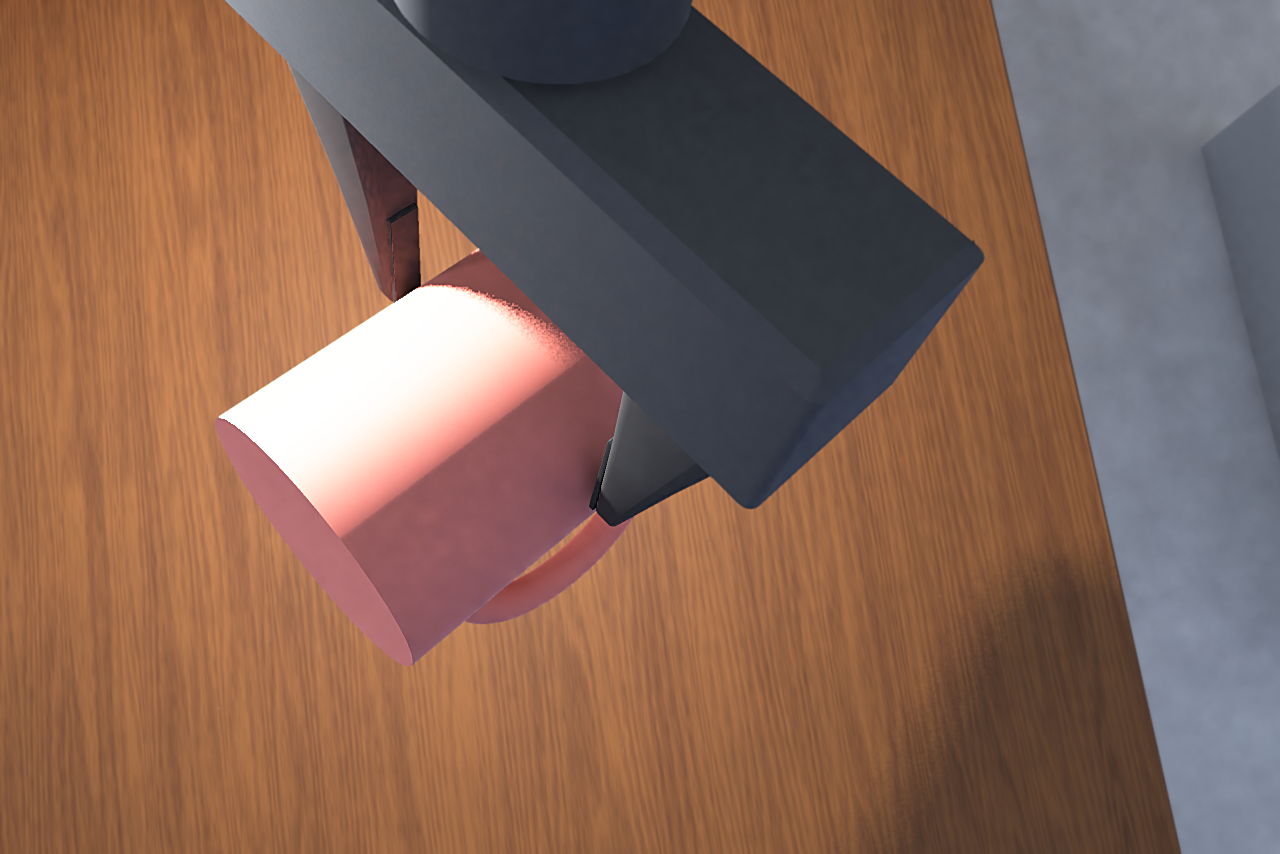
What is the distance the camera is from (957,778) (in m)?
0.507

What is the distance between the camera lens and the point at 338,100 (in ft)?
0.593

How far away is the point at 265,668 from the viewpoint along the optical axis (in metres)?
0.514

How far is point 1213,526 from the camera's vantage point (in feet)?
4.015

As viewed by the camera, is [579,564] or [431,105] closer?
[431,105]

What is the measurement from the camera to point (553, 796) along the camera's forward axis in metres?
0.505

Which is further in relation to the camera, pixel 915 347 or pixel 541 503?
pixel 541 503

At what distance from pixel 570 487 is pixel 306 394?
0.061 metres

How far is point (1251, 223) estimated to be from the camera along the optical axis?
4.000 ft

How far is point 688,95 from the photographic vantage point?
0.148 metres

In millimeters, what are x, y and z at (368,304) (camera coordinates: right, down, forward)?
(-139, -63, 544)

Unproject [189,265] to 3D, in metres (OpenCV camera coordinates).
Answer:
(-0.231, -0.083, 0.546)

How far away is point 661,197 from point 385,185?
0.108 metres

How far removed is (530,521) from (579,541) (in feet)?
0.252

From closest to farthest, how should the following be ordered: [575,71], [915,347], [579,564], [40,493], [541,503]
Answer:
[575,71], [915,347], [541,503], [579,564], [40,493]

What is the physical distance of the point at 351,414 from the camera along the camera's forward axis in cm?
22.0

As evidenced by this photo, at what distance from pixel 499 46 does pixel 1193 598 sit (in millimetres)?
1278

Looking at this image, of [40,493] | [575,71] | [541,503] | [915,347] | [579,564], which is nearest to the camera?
[575,71]

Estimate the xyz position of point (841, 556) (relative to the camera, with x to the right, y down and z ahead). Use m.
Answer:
(0.099, 0.064, 0.524)

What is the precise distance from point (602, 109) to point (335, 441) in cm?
10.2

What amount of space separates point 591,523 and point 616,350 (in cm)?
16.0

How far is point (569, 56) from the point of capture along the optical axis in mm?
137
